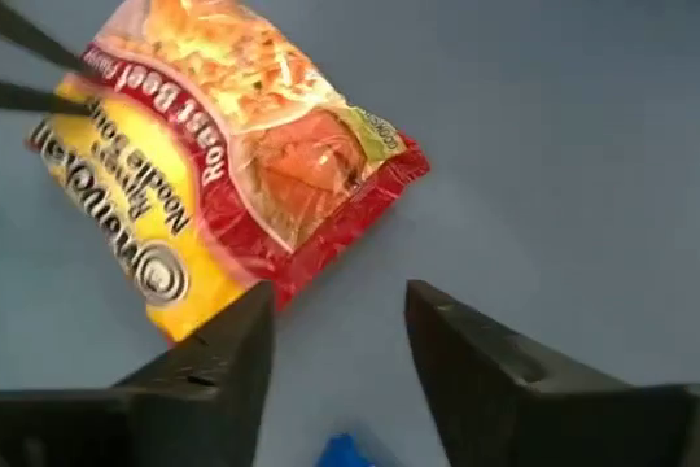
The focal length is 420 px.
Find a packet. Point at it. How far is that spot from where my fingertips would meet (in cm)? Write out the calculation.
Where the fingertips would meet: at (350, 303), depth ≈ 10.9 cm
Packet: at (232, 174), depth ≈ 13.8 cm
Forward = object depth - fingertip depth = 13.8 - 10.9 = 2.9 cm
Right of the fingertips ≈ -3.5 cm
Down from the fingertips ≈ -3.7 cm
Distance = sqrt(forward^2 + right^2 + down^2) = sqrt(2.9^2 + (-3.5)^2 + (-3.7)^2) = 5.9 cm
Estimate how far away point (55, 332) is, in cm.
19.6
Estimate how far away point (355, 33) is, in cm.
16.8
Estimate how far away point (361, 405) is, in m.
0.153
